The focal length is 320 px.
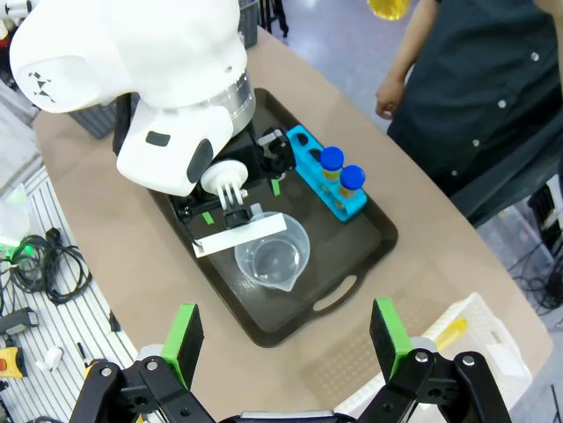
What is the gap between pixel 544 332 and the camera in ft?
1.465

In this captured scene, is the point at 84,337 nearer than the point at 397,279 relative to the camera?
No

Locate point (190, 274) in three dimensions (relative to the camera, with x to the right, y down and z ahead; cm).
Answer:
(-15.2, 9.4, 51.0)

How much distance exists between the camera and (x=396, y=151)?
22.28 inches

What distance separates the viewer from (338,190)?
478 millimetres

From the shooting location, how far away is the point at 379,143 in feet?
1.878

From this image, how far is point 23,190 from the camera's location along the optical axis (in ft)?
2.288

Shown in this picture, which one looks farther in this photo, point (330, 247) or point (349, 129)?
point (349, 129)

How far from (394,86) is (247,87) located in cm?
54.8

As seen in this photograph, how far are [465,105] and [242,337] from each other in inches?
21.17

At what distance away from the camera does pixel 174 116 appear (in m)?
0.205

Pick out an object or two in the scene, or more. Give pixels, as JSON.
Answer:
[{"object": "yellow tube", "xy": [449, 335]}]

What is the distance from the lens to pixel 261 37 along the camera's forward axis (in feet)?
2.181

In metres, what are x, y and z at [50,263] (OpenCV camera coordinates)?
(-0.566, 0.113, 0.630)

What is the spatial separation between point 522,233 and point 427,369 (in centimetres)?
181.6

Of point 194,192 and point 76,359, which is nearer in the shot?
point 194,192

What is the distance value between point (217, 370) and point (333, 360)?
0.607ft

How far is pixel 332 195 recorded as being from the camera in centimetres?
50.1
